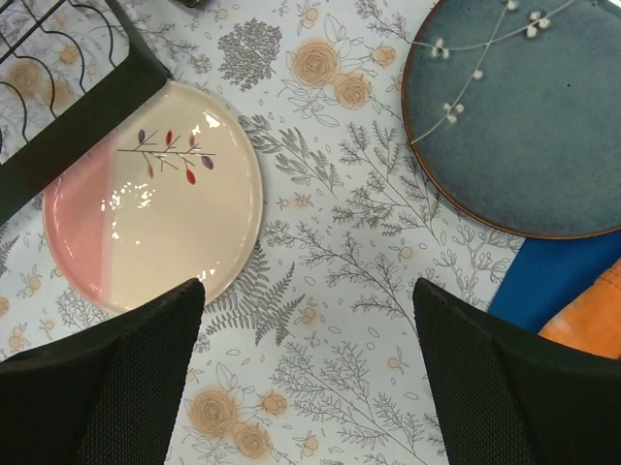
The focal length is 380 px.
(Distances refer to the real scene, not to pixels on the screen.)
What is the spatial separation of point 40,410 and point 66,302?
35.3 centimetres

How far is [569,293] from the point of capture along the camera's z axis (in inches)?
10.44

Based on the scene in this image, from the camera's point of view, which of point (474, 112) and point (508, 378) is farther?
point (474, 112)

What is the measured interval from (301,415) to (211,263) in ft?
0.490

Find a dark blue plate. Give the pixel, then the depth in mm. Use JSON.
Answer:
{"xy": [524, 116], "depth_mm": 285}

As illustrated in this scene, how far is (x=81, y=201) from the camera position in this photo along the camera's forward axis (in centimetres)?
34.7

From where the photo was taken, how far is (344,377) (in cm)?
31.3

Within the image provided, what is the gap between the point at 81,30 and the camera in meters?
0.357

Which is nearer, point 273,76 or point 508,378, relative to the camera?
point 508,378

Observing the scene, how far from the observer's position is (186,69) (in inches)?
13.41

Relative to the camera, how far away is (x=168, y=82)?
0.329 meters

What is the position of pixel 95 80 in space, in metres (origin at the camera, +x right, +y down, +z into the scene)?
(-0.202, -0.147, 0.354)

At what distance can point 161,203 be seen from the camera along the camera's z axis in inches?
13.19

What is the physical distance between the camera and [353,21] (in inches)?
12.49

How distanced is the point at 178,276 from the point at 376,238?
0.173 meters

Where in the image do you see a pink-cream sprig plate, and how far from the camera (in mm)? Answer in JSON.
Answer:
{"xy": [156, 207], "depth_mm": 336}

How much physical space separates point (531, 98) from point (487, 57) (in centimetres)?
4.5

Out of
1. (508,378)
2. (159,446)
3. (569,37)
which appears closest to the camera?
(508,378)

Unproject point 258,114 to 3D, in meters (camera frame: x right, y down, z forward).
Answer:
(-0.045, -0.106, 0.329)
